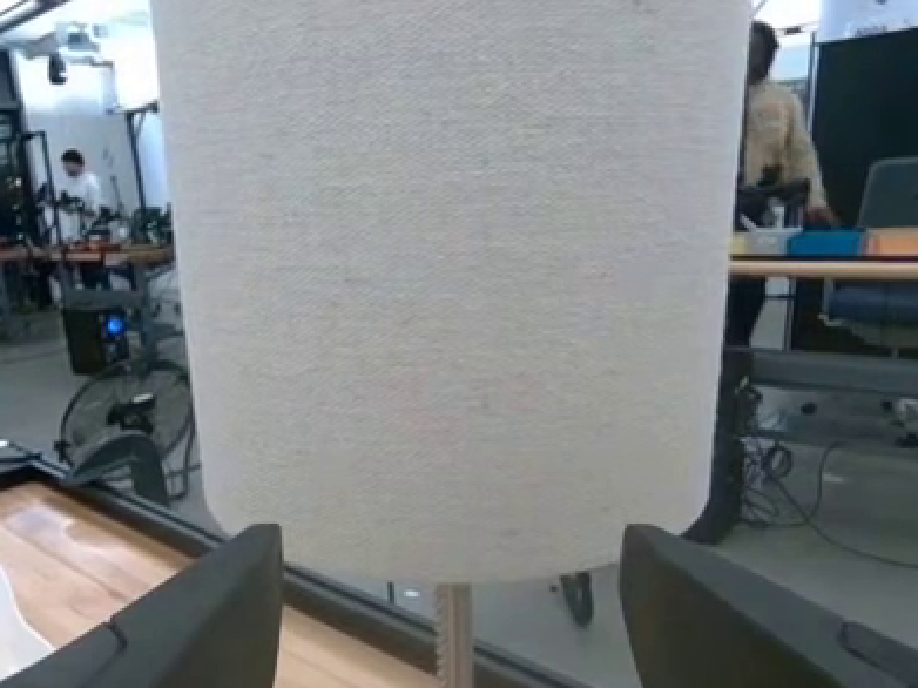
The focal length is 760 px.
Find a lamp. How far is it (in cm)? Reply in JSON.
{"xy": [451, 163], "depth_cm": 17.1}
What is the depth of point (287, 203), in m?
0.180
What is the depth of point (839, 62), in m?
2.612
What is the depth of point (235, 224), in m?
0.185
